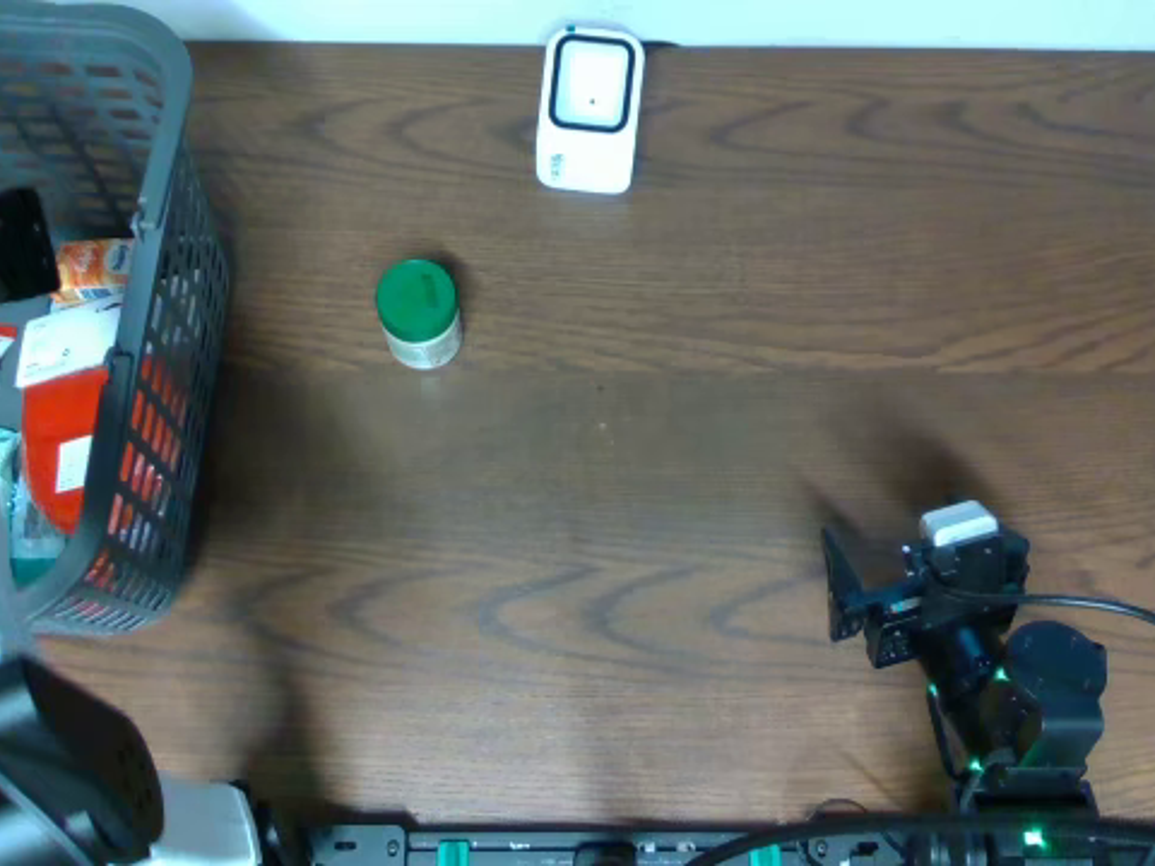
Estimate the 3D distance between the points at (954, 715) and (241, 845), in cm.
45.4
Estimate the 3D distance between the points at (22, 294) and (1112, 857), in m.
0.731
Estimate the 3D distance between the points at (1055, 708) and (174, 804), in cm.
48.6
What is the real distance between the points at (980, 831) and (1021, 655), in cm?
10.9
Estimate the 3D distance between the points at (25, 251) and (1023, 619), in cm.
64.5
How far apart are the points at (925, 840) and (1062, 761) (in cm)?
12.4
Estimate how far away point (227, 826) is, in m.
0.657
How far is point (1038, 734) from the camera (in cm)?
61.4
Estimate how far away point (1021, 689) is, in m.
0.624
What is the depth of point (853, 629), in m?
0.771
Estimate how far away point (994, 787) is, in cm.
66.5
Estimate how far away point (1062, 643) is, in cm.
63.7
